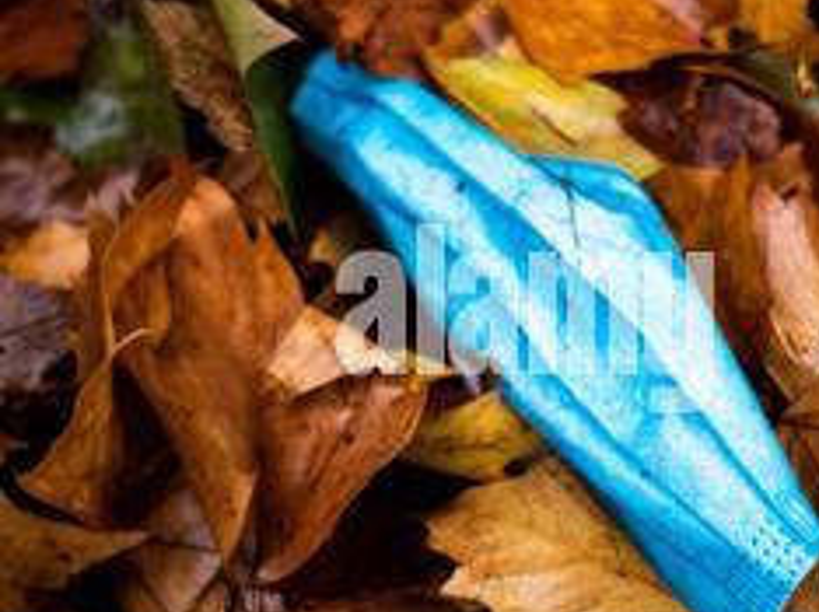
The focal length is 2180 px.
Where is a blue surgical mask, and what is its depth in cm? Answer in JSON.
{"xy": [582, 340], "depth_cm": 52.9}
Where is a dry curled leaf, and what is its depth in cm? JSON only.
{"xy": [568, 592], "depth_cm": 51.2}
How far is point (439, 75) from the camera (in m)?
0.560
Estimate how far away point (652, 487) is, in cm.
52.1
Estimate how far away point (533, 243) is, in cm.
53.8
